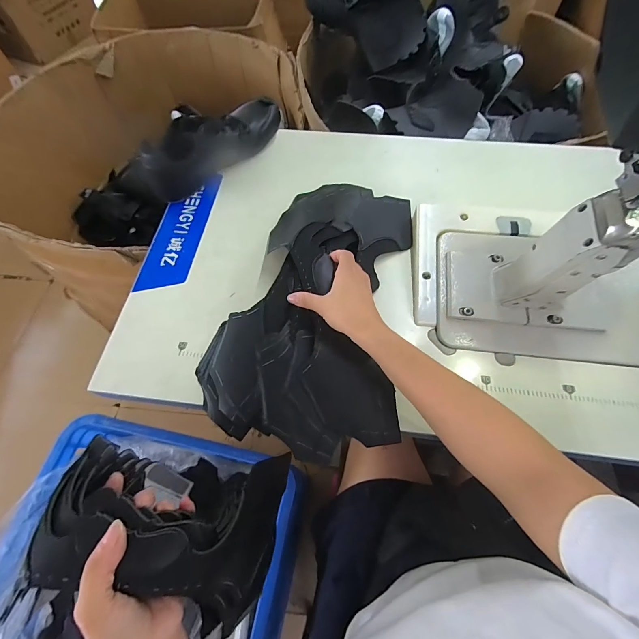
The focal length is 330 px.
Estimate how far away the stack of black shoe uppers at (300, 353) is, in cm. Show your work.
Opposite edges: (325, 185), (325, 465)
Real size ~ 37.7 cm
Apparent size = 465 - 185 = 280 px
Distance from the camera = focal length * real size / apparent size = 330 * 37.7 / 280 = 44.4 cm
